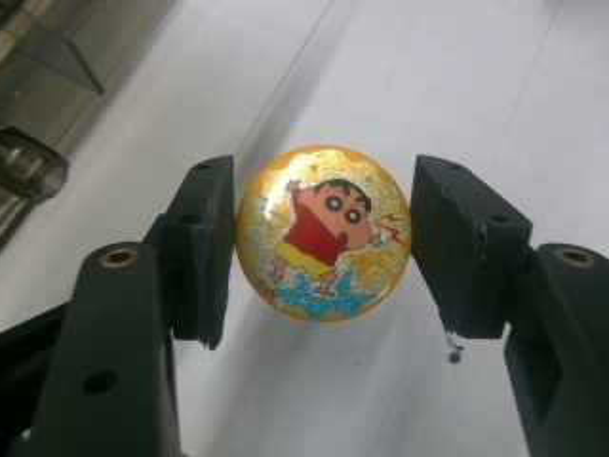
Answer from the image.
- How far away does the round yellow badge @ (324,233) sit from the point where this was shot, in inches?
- 3.7 in
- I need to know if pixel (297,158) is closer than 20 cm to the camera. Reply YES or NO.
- YES
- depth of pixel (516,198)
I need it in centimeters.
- 16.4 cm
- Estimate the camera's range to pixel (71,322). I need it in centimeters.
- 6.0 cm
